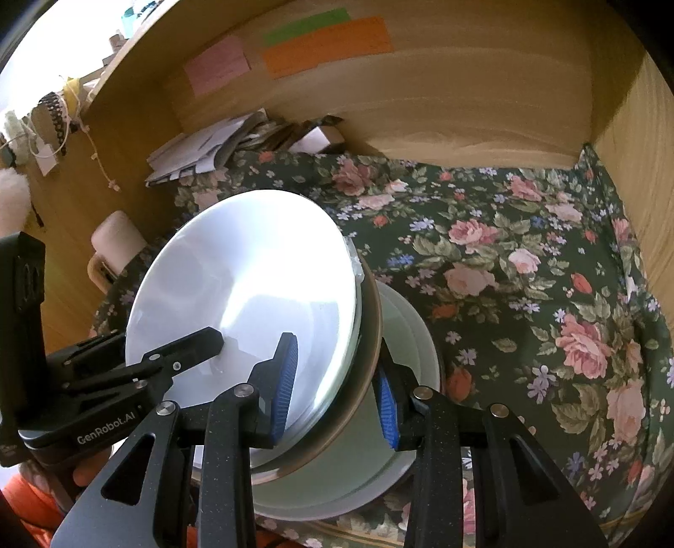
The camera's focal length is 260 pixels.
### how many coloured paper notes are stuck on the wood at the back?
three notes

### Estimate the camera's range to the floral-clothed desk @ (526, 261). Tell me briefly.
Looks like 20.0cm.

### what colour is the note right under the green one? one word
Orange

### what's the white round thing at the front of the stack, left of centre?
It's a white bowl, tipped on its side.

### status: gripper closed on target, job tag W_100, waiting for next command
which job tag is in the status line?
The job tag is W_100.

